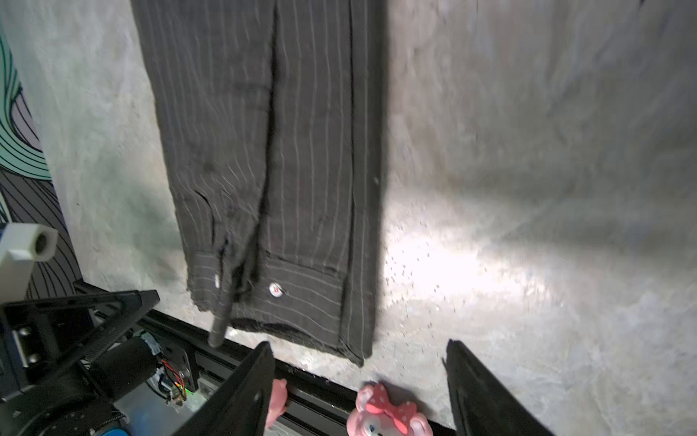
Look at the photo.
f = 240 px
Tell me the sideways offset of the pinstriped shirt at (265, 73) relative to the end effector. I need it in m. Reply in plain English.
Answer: The lateral move that lines the hand up with the pinstriped shirt at (265, 73) is 0.063 meters to the left.
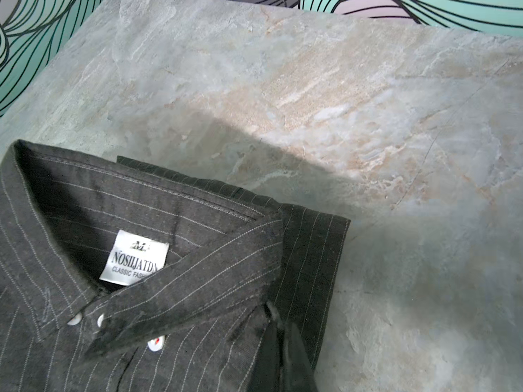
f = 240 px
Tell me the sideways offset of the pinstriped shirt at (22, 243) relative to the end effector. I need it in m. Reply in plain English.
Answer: The lateral move that lines the hand up with the pinstriped shirt at (22, 243) is 0.179 meters to the left.
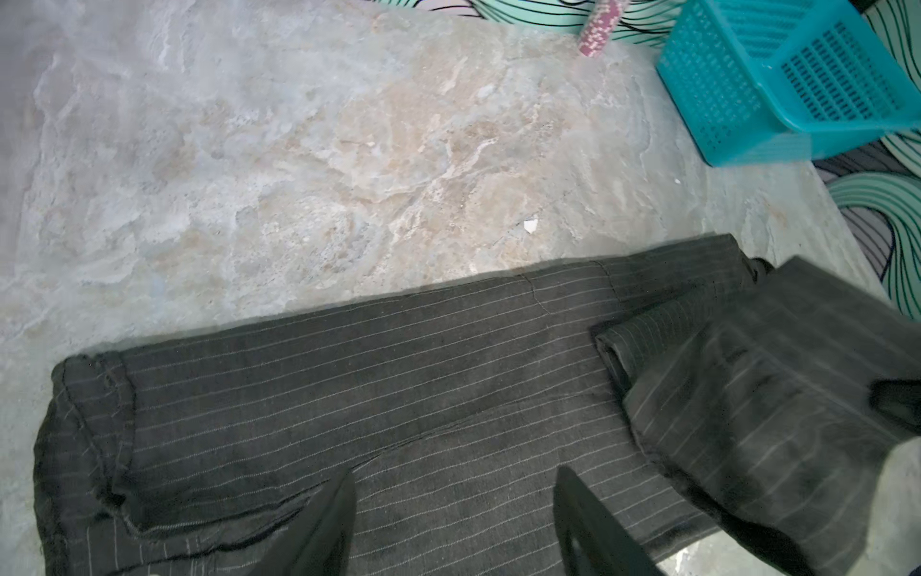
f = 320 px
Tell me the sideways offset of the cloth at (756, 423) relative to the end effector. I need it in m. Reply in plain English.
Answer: The lateral move that lines the hand up with the cloth at (756, 423) is 0.189 meters to the right.
